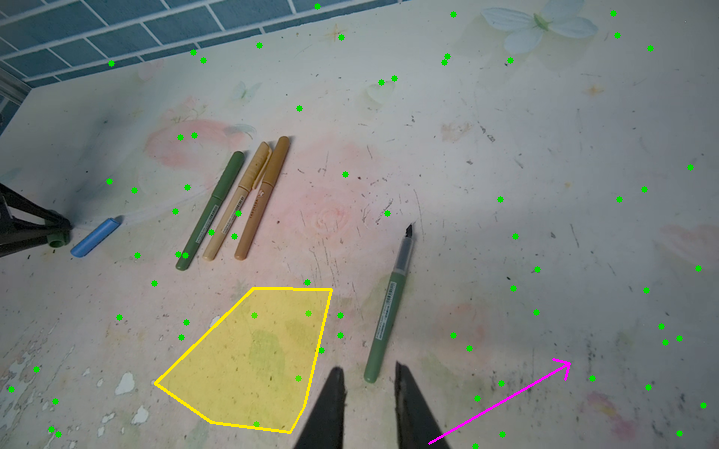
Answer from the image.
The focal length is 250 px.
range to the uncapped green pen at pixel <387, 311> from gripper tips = 11cm
